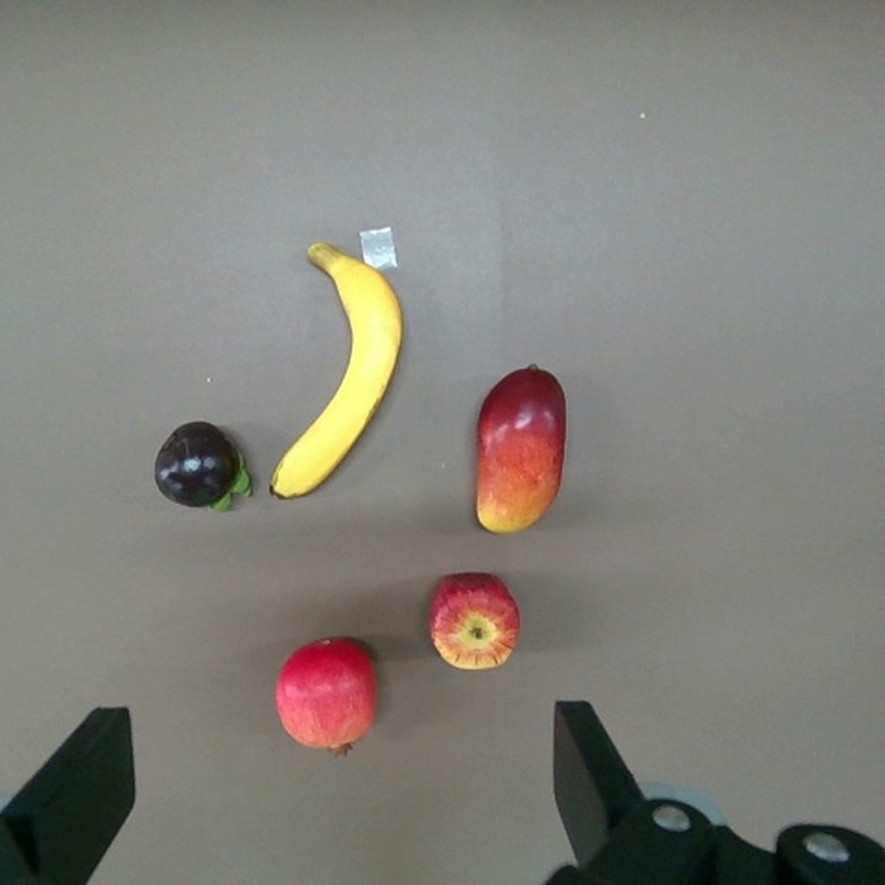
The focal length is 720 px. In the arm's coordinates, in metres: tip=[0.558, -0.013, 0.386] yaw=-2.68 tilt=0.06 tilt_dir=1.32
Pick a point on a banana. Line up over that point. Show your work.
Banana: pixel (319, 450)
Going straight down, the gripper lands at: (399, 463)
Gap right in the image ≈ -0.056 m
Gap up in the image ≈ 0.015 m
Image right, in the arm's axes = (cos(yaw), sin(yaw)) = (cos(-2.68), sin(-2.68)) = (-0.895, -0.445)
Image up, in the arm's axes = (-sin(yaw), cos(yaw)) = (0.445, -0.895)
Move = gap right × image right + gap up × image up = -0.056 × (-0.895, -0.445) + 0.015 × (0.445, -0.895) = (0.057, 0.011) m
Target = tip + move = (0.558, -0.013) + (0.057, 0.011) = (0.615, -0.002) m
Distance to move = √(0.057² + 0.011²) = 0.058 m
Already lined up (within 0.02 m)? 0.058 ≥ 0.02, so no
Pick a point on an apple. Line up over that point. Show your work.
Apple: pixel (474, 609)
Going straight down, the gripper lands at: (399, 463)
Gap right in the image ≈ 0.053 m
Gap up in the image ≈ -0.097 m
Image right, in the arm's axes = (cos(yaw), sin(yaw)) = (cos(-2.68), sin(-2.68)) = (-0.895, -0.445)
Image up, in the arm's axes = (-sin(yaw), cos(yaw)) = (0.445, -0.895)
Move = gap right × image right + gap up × image up = 0.053 × (-0.895, -0.445) + (-0.097) × (0.445, -0.895) = (-0.091, 0.063) m
Target = tip + move = (0.558, -0.013) + (-0.091, 0.063) = (0.467, 0.050) m
Distance to move = √((-0.091)² + 0.063²) = 0.111 m
Already lined up (within 0.02 m)? 0.111 ≥ 0.02, so no
